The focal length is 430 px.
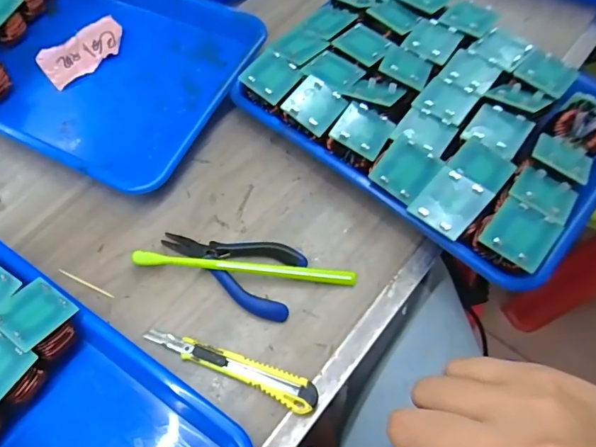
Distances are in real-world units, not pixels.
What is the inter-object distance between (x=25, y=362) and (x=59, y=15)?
0.441 meters

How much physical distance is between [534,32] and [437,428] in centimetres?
55.5

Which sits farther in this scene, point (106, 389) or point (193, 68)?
point (193, 68)

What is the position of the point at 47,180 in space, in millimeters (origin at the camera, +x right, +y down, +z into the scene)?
(-250, -43, 402)

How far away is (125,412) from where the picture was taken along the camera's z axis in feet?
0.978

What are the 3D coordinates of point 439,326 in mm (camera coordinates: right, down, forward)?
(137, 104, 442)

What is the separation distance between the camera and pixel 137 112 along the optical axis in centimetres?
45.2

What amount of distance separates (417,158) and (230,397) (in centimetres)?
24.6

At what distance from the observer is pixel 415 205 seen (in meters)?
0.368

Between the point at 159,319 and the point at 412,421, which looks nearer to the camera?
the point at 412,421

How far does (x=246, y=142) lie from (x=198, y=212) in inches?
3.72

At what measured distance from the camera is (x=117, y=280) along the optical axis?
352 mm

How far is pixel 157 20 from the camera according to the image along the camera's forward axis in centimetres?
51.0

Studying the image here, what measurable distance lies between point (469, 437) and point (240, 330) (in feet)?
0.710

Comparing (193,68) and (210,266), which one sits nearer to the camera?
(210,266)

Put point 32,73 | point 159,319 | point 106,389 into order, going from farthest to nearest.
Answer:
point 32,73, point 159,319, point 106,389

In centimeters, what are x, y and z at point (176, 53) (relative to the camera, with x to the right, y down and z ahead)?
(-14.0, -19.2, 49.3)

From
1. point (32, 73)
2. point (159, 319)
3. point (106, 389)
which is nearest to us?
point (106, 389)

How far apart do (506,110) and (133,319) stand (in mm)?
375

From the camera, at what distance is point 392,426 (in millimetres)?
167

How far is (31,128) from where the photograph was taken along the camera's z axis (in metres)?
0.422

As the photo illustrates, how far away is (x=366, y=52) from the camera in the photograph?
1.464 ft

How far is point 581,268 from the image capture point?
1222 mm
